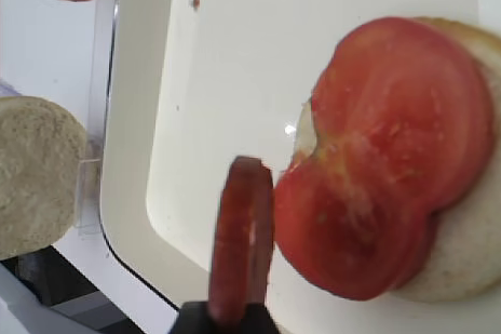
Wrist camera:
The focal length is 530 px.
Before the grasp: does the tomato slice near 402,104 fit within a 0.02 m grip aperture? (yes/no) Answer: No
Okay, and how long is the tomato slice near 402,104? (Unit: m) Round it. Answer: 0.09 m
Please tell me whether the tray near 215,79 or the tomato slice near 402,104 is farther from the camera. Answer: The tray
